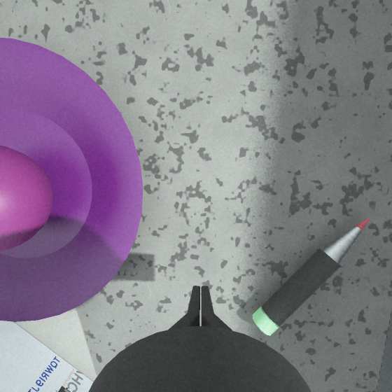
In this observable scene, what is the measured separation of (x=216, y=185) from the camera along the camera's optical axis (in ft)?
0.643

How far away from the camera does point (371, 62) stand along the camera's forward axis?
0.182m

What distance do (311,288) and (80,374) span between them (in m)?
0.196

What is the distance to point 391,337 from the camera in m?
0.488

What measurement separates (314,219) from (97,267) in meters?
0.163

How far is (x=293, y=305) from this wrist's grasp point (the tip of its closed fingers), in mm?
73

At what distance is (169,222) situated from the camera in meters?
0.201

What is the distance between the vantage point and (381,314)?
203mm

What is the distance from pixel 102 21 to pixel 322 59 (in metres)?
0.157

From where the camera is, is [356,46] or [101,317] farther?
[101,317]

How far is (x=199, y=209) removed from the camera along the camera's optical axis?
19.8 cm

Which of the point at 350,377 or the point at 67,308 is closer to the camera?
the point at 67,308

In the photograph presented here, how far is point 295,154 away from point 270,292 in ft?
0.352

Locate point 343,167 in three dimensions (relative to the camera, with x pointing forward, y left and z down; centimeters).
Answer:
(19.1, -10.7, -2.1)

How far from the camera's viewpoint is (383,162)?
7.46 inches

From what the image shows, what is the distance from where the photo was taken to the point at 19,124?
7.48 inches

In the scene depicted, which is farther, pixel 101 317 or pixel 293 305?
pixel 101 317

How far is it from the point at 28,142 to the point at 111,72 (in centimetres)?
7.9

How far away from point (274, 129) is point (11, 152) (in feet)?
0.562

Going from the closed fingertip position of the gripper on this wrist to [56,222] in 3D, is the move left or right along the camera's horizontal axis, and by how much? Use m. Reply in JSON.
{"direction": "left", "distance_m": 0.108}

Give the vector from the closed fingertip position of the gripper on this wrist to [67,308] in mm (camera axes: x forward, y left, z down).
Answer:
(31, 95, 17)

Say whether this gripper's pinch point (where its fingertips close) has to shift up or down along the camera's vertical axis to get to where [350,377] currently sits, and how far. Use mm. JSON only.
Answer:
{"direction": "down", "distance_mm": 82}

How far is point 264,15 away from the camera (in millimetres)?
180

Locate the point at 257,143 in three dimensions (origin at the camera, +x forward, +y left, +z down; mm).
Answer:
(191, -45, -39)

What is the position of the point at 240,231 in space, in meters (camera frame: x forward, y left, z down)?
(0.199, -0.034, 0.027)
